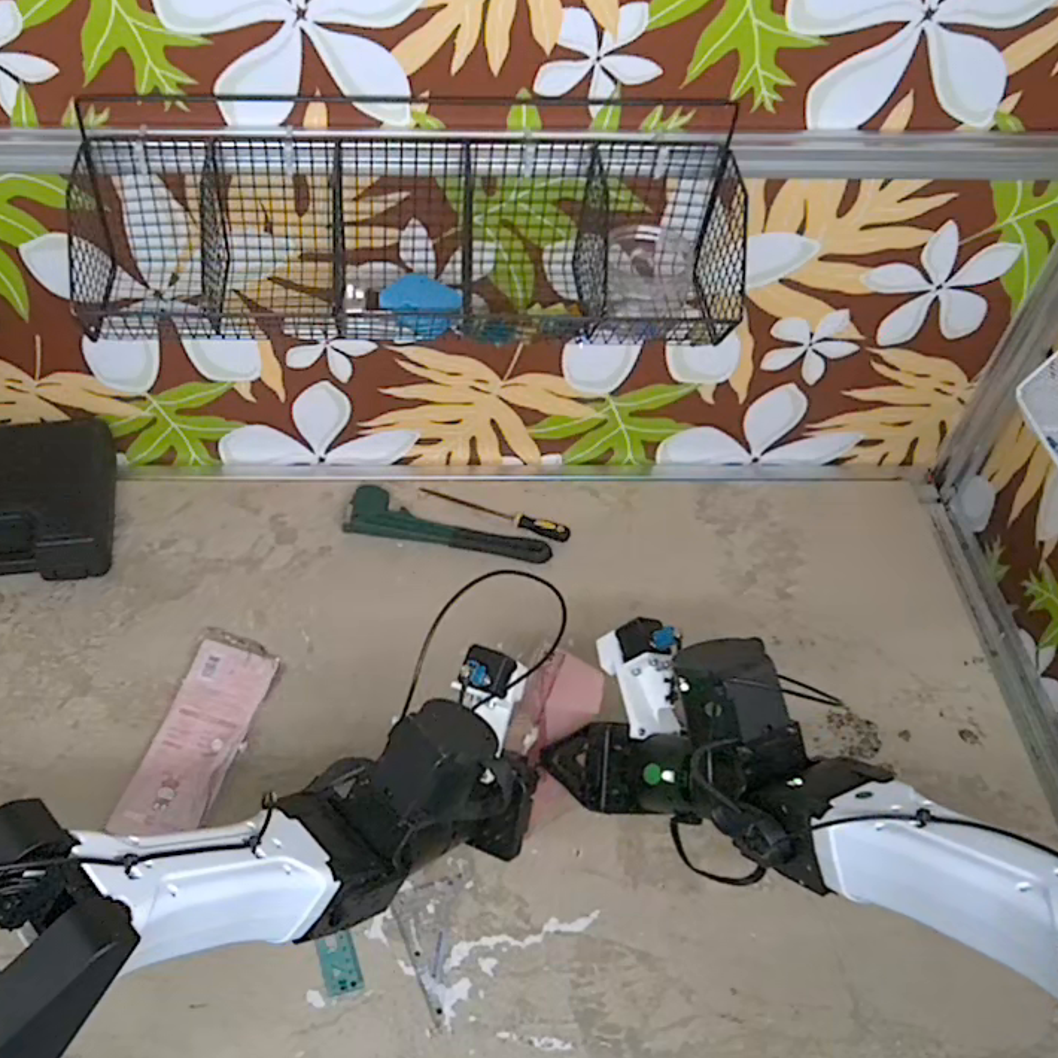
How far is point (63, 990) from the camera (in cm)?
45.5
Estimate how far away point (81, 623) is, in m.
1.107
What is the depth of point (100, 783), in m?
0.989
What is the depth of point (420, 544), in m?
1.180
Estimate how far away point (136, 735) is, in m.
1.020
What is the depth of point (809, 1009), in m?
0.865
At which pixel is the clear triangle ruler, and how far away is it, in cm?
(426, 917), 91.0 cm
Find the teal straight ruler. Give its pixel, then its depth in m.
(341, 960), 0.889 m
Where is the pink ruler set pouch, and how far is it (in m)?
(185, 768), 0.985 m
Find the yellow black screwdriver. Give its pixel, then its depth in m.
(556, 532), 1.161 m
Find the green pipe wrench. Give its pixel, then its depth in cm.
(374, 510), 117.9 cm
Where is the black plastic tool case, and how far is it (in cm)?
(20, 499), 118.8 cm
